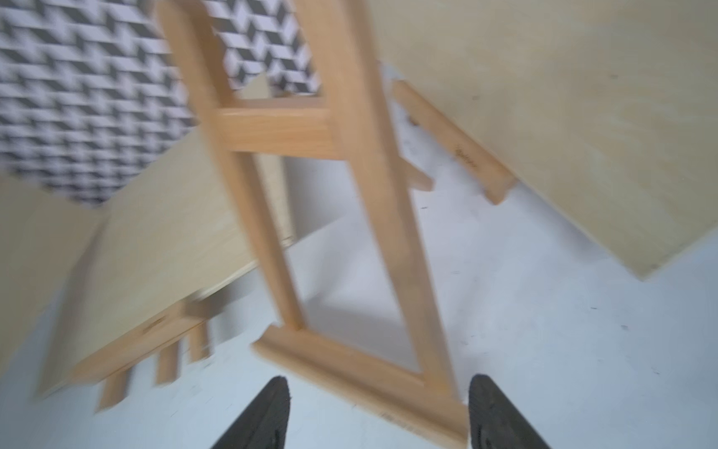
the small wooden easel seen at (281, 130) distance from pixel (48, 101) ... 20 inches
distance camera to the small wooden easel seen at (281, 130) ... 6 inches
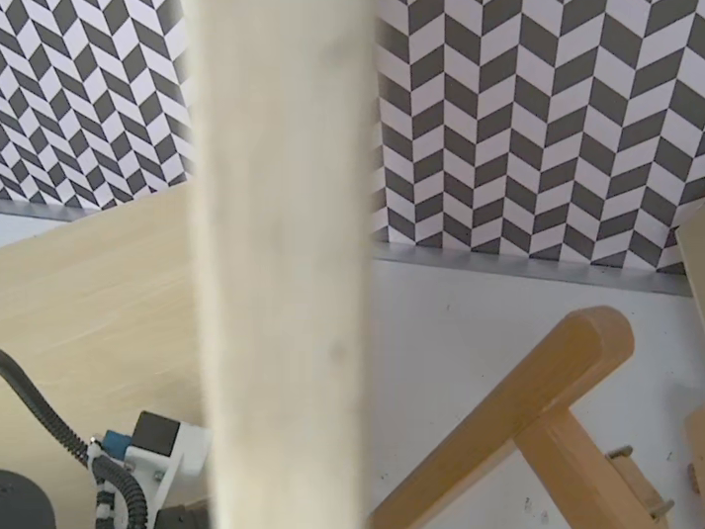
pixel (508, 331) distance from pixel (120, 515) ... 14 inches
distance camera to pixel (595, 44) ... 19 inches
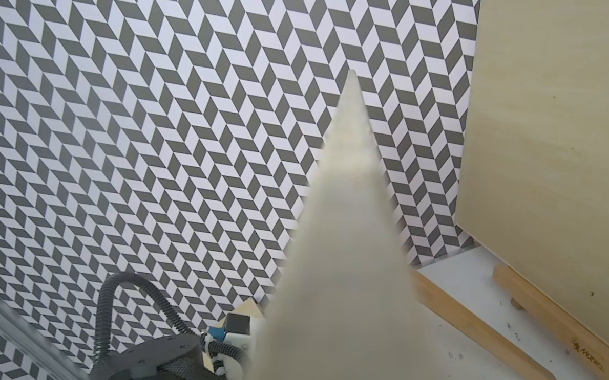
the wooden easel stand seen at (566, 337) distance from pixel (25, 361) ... 37 inches
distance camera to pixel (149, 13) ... 20 inches
